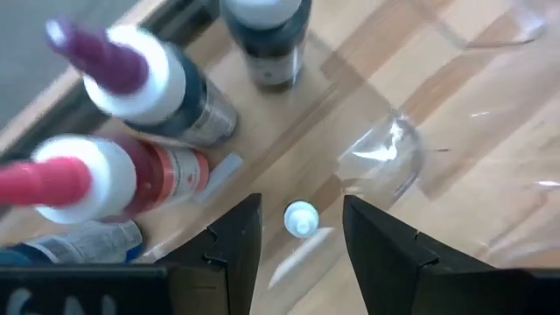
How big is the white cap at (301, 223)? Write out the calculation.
Real size ~ 1.9 cm
Edges: (301, 200), (301, 237)
Size in the image = 237 - 200 = 37 px
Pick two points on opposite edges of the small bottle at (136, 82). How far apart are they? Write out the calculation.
Real size ~ 2.7 cm
Edges: (117, 118), (159, 42)
Size in the image = sqrt((159 - 117)**2 + (118 - 42)**2) = 87 px
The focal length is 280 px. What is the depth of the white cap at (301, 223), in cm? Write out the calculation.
Depth = focal length * real size / size in the image = 280 * 1.9 / 37 = 14.4 cm
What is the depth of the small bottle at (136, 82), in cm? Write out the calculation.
Depth = focal length * real size / size in the image = 280 * 2.7 / 87 = 8.7 cm
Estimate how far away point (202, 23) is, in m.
0.183
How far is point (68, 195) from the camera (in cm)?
8.0
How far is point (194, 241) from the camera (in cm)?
6.7
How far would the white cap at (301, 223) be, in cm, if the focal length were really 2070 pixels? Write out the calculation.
Depth = focal length * real size / size in the image = 2070 * 1.9 / 37 = 106.3 cm
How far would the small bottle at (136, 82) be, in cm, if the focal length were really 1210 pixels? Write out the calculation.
Depth = focal length * real size / size in the image = 1210 * 2.7 / 87 = 37.6 cm
